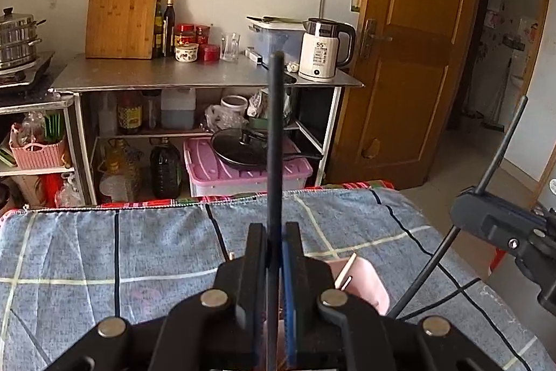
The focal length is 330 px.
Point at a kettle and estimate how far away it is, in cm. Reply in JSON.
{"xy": [319, 54], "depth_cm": 121.7}
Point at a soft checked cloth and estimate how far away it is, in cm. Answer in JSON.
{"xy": [49, 283], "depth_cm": 35.2}
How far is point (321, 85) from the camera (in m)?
1.23
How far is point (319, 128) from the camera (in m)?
1.54
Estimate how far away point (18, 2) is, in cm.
104.5
